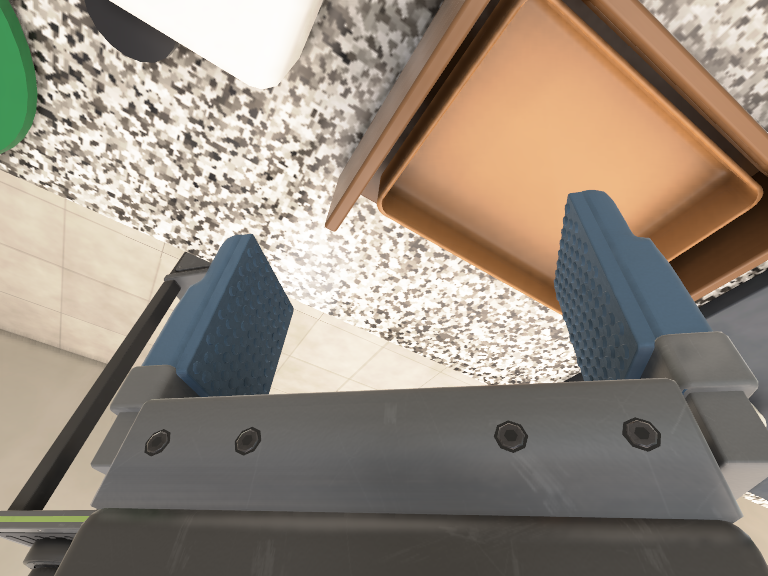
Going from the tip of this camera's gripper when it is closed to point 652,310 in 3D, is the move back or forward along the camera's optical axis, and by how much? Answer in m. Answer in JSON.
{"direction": "back", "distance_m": 0.055}

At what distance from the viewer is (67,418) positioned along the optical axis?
5.502ft

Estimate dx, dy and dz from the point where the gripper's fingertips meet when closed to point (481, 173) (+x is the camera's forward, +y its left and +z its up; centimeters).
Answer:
(11.7, -5.3, 6.3)

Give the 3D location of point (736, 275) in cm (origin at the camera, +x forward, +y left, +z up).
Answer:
(22.9, -20.5, 0.7)

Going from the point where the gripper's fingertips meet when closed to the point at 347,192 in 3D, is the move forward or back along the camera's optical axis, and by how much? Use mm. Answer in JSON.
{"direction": "forward", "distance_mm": 77}

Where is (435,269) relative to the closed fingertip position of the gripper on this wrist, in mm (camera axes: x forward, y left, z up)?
(187, -34, 6)

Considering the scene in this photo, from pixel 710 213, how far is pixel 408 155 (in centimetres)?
18.7

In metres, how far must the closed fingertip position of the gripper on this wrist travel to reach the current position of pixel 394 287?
0.204

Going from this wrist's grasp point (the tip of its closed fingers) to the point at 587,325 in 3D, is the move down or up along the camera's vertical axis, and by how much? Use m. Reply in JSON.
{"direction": "down", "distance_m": 0.019}

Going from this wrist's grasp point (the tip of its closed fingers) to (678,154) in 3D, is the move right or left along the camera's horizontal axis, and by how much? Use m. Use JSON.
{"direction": "right", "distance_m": 0.165}

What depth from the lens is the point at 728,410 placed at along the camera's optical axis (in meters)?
0.062

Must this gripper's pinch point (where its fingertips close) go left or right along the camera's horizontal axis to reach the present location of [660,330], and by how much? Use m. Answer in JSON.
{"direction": "right", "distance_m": 0.043}

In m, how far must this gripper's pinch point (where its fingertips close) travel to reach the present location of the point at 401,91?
0.102

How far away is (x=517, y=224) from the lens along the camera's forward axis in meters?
0.272

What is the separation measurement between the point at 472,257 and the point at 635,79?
0.125 metres

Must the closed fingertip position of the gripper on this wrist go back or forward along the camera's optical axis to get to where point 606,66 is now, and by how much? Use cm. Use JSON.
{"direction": "forward", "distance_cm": 7.1}

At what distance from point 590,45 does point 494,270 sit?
13.4 centimetres

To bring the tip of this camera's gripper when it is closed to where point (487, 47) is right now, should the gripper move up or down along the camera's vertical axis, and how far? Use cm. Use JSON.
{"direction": "up", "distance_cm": 9.7}

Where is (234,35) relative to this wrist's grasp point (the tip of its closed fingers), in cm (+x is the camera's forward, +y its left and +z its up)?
(3.3, 7.0, 9.6)

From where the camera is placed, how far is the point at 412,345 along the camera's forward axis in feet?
1.271
